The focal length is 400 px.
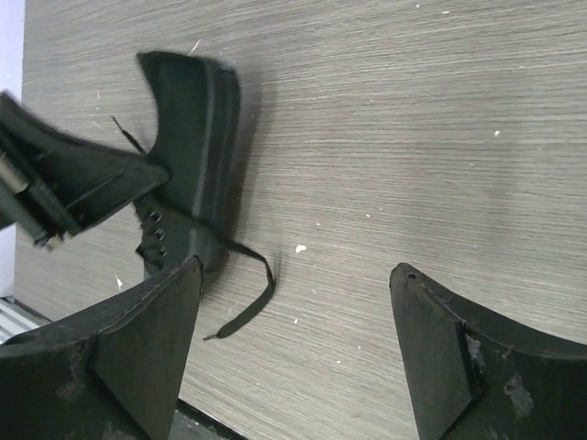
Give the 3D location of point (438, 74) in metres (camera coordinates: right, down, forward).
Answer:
(0.100, -0.100, 0.269)

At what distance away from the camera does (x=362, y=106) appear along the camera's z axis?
302mm

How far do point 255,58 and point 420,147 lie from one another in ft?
0.59

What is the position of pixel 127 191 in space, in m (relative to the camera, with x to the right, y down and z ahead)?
(-0.130, -0.023, 0.313)

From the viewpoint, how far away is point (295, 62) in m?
0.34

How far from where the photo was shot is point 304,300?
0.34m

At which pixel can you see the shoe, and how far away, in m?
[191, 137], 0.318 m

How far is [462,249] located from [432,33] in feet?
0.49

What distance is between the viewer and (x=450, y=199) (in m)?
0.27

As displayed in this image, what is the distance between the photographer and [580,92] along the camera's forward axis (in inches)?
8.75

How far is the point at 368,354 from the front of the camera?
0.30 meters

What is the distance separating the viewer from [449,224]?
26.5 centimetres

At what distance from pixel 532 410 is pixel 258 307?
1.047 ft

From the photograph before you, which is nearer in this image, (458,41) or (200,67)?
(458,41)

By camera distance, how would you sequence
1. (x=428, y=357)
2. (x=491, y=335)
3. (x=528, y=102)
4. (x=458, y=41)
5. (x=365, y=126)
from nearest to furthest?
(x=491, y=335) < (x=428, y=357) < (x=528, y=102) < (x=458, y=41) < (x=365, y=126)

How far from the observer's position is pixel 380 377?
29.6 centimetres

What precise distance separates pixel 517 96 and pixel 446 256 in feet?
0.36
